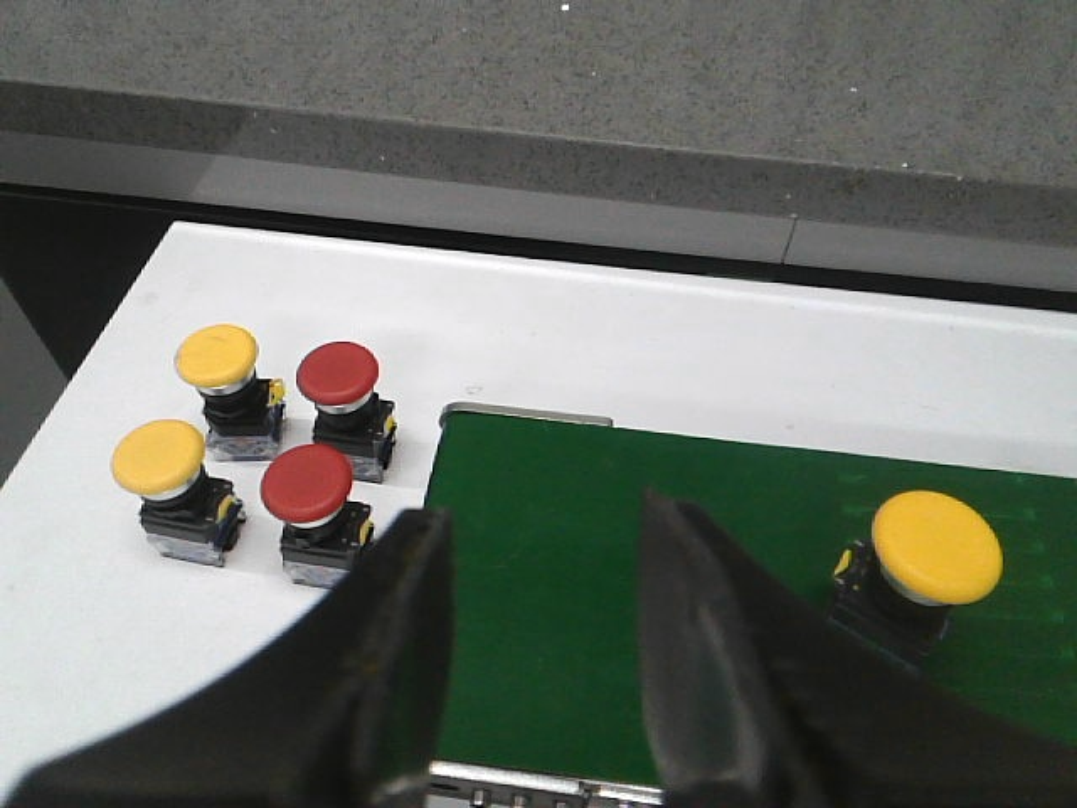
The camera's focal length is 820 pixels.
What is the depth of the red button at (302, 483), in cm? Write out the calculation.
Real size: about 3.7 cm
Edges: (261, 483), (350, 483)
Size in the image = 350 - 261 = 89 px
Depth = focal length * real size / size in the image = 820 * 3.7 / 89 = 34.1 cm
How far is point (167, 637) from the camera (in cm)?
37.8
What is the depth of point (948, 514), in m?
0.276
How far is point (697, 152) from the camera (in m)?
0.469
